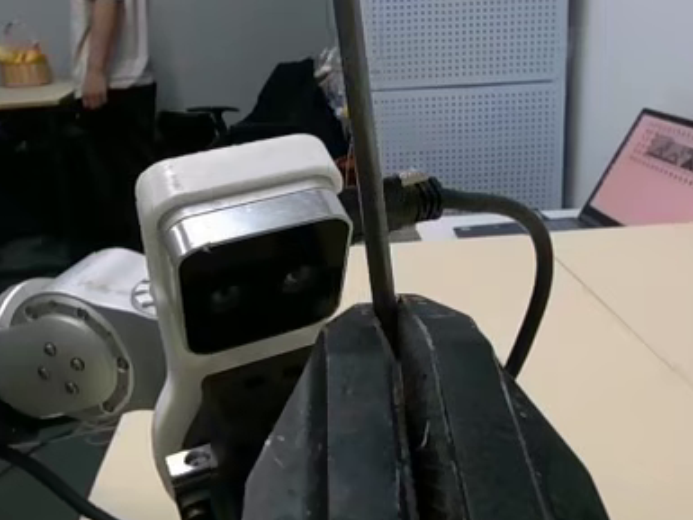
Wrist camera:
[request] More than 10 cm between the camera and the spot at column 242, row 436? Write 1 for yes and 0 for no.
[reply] 1
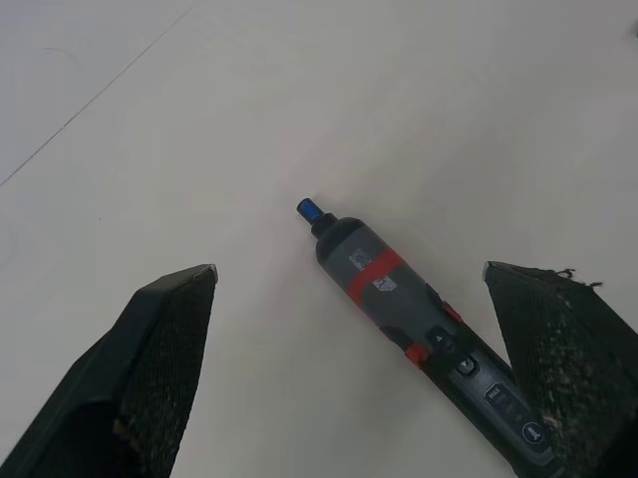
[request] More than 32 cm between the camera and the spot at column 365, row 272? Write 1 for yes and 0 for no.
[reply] 0
